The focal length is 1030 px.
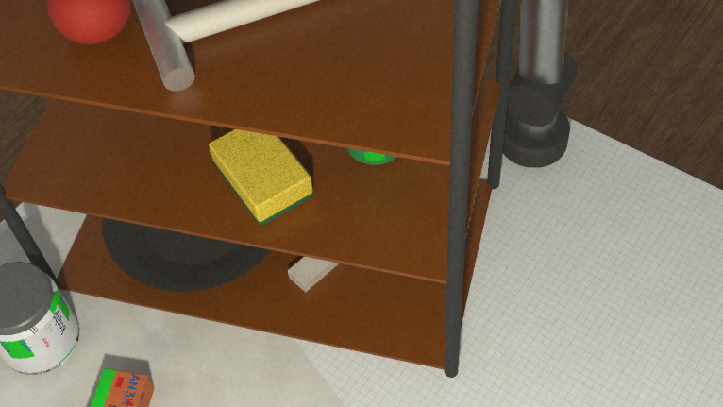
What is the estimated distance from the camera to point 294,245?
99.1 cm

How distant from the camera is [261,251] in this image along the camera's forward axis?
1187mm

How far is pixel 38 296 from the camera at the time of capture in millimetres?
1072

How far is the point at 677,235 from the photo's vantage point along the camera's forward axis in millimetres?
1198

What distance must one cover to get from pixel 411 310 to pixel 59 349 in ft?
1.281

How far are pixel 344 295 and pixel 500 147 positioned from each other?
9.66 inches

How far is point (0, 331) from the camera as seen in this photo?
1.057 m

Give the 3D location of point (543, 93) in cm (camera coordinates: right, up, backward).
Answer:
(20.3, 12.3, -115.3)

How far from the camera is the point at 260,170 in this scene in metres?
1.003

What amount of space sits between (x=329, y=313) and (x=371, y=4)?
0.393 m

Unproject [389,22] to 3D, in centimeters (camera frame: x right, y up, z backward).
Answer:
(2.4, 15.7, -89.5)

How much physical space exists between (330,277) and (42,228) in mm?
365

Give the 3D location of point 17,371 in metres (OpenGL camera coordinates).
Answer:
(-0.382, -0.186, -1.136)

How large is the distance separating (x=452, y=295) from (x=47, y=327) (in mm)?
435

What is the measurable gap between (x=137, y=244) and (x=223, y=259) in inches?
4.19

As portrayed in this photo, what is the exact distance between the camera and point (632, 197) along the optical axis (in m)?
1.231

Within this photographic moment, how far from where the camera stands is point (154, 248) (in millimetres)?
1215

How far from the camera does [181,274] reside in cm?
118.5
